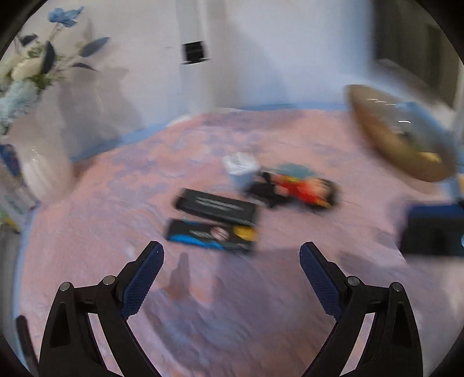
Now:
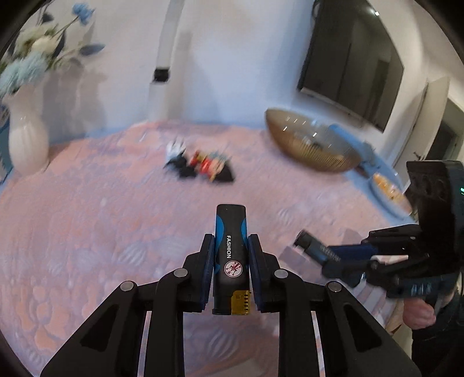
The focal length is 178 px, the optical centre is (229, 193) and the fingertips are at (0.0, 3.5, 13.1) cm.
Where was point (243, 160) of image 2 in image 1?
[328, 165]
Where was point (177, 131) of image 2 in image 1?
[231, 127]
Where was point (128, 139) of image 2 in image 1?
[162, 147]
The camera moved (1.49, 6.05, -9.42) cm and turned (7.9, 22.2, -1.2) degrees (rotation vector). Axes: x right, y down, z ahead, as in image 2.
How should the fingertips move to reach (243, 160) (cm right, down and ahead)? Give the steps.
Same point in image 1: (328, 165)
Lens distortion: significant, but it mostly cancels in the depth
With the camera's turn undone = (328, 165) rotated by (-7.9, -22.2, 1.2) degrees = (250, 193)
Parallax in y = 193 - 160 = 33 px
Pixels from centre = 193 - 193 = 0 px
Depth = (focal length * move down - pixels from centre * move ahead) / parallax = (178 * 6.05 - 0 * (-9.42)) / 33 = (1076.9 - 0) / 33 = 1076.9 / 33 = 32.6 cm
Right of the camera = (x - centre x) * depth / focal length = (243 - 229) * 32.6 / 178 = 2.6 cm
Down from the camera = (y - centre y) * depth / focal length = (160 - 193) * 32.6 / 178 = -6.0 cm
Offset = (right, down, depth) - fingertips = (2.6, -6.0, 32.6) - (0.0, 3.5, 13.1) = (2.6, -9.5, 19.5) cm
Between the fingers? no
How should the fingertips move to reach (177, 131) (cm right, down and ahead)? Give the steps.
Same point in image 1: (231, 127)
Lens distortion: too large to triangulate
Estimated depth: about 32.5 cm
Right of the camera: about -10.3 cm
Down from the camera: about -12.1 cm
Offset = (right, down, depth) - fingertips = (-10.3, -12.1, 32.5) - (0.0, 3.5, 13.1) = (-10.3, -15.6, 19.4) cm
Between the fingers? no
